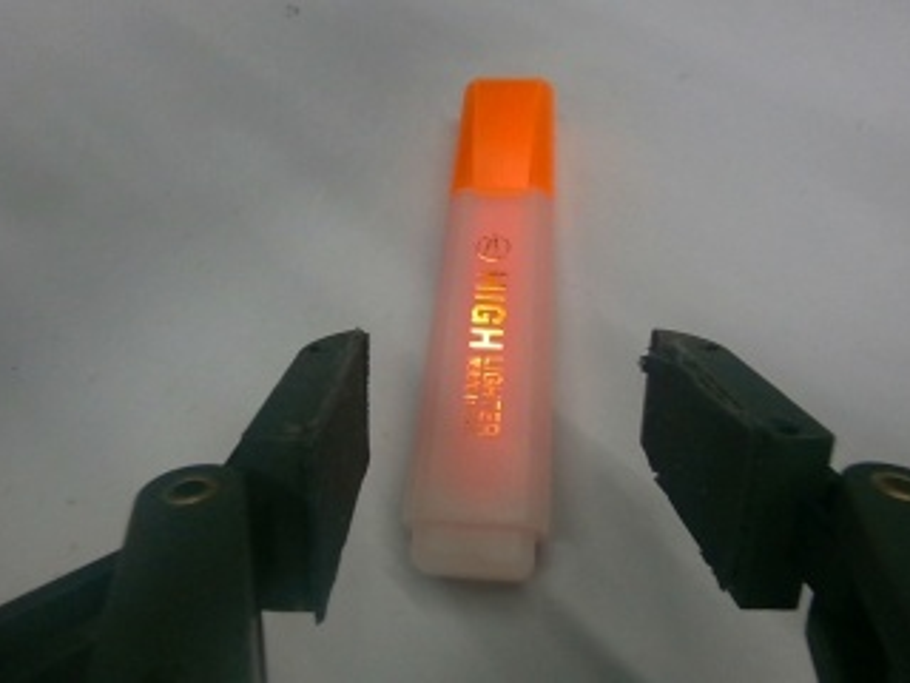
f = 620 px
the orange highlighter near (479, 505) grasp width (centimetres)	2.3
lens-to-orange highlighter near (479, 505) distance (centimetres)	10.0
